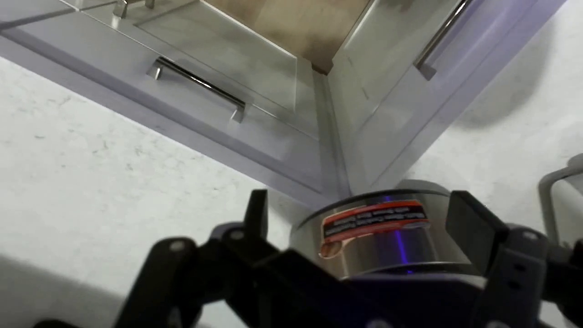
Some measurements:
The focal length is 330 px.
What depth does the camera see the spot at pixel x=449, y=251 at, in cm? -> Estimated at 26.7 cm.
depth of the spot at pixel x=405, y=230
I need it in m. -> Close to 0.292 m.
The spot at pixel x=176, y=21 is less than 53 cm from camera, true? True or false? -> False.
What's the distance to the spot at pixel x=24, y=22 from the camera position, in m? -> Looks like 0.421 m.
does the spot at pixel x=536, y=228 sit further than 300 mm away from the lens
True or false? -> True.
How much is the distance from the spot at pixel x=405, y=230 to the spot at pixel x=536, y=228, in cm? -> About 24.0 cm apart.
